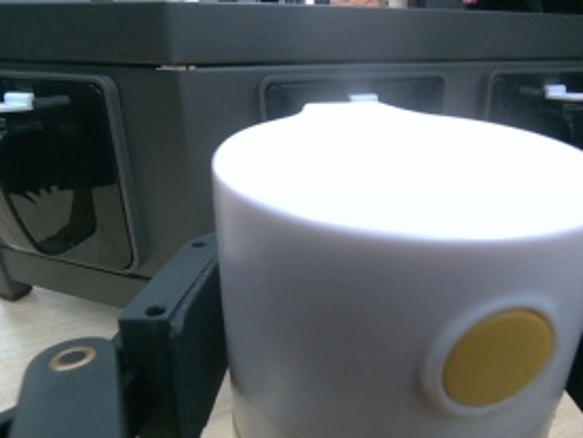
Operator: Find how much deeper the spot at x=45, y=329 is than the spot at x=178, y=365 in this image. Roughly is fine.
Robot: 18 cm
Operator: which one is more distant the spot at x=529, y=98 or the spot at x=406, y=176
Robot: The spot at x=529, y=98
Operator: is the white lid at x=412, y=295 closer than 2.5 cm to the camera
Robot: No
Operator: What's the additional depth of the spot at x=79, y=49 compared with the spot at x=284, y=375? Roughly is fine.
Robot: 12 cm
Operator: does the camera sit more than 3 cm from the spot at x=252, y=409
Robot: Yes
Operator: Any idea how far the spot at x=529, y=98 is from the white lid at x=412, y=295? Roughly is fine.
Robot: 21 cm
